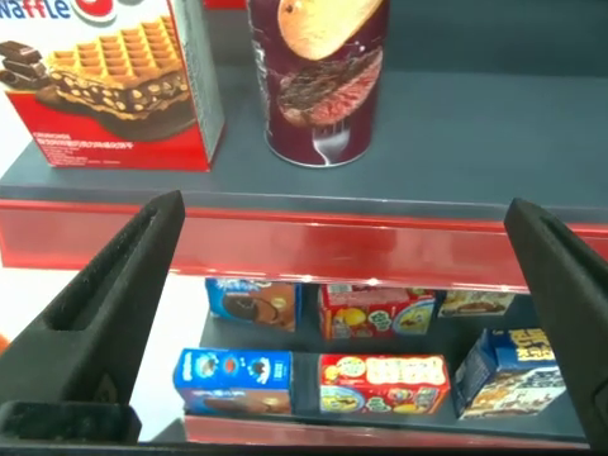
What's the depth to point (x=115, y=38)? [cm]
17.8 cm.

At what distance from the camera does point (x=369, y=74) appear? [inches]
7.7 in.

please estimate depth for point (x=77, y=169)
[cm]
22.9 cm.

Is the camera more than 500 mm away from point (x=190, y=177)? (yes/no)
No.

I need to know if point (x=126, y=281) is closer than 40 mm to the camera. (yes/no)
No.

